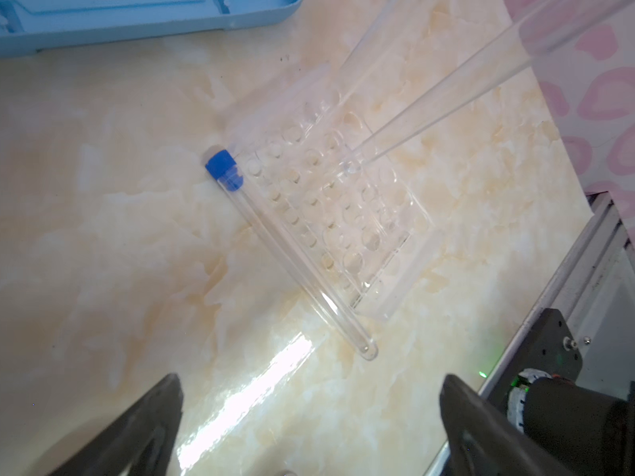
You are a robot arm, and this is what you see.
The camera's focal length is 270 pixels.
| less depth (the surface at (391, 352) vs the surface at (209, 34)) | the surface at (209, 34) |
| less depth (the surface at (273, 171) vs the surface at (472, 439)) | the surface at (472, 439) |
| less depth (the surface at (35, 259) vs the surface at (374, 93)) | the surface at (35, 259) |
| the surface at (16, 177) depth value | 12 cm |
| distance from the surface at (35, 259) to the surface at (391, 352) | 22 cm |
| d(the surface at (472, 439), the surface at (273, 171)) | 15 cm |
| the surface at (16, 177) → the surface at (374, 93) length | 23 cm |
